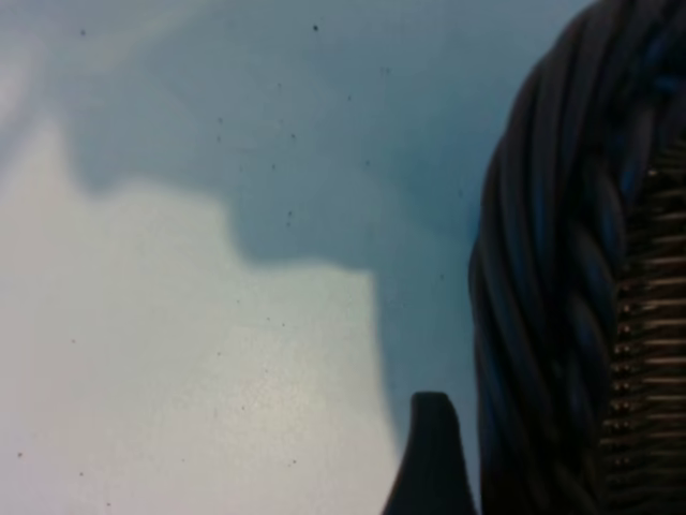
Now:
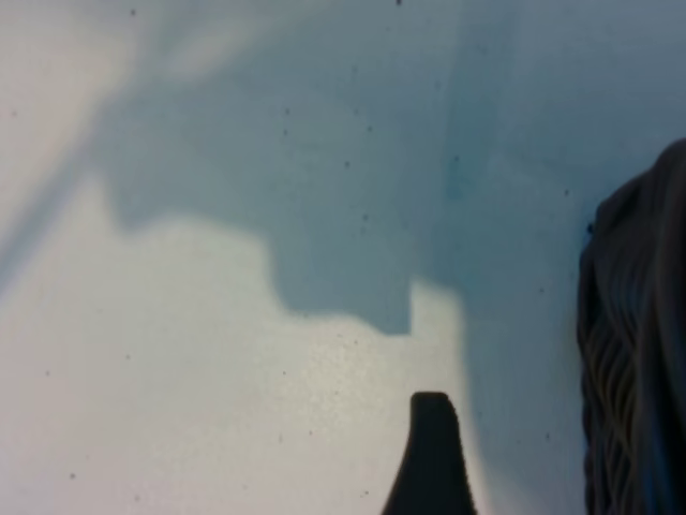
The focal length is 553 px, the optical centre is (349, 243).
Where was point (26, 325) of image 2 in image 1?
out of view
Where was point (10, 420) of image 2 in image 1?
out of view
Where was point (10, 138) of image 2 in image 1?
out of view
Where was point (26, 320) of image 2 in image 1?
out of view
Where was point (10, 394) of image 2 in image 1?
out of view
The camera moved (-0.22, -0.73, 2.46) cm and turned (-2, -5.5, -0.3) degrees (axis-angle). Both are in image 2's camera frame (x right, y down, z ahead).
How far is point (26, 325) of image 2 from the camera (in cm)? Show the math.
Match in image 1: out of view, so can't triangulate
Depth by eye ≈ 15.5 cm
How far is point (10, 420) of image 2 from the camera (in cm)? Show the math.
Match in image 1: out of view, so can't triangulate
Depth by eye ≈ 15.7 cm
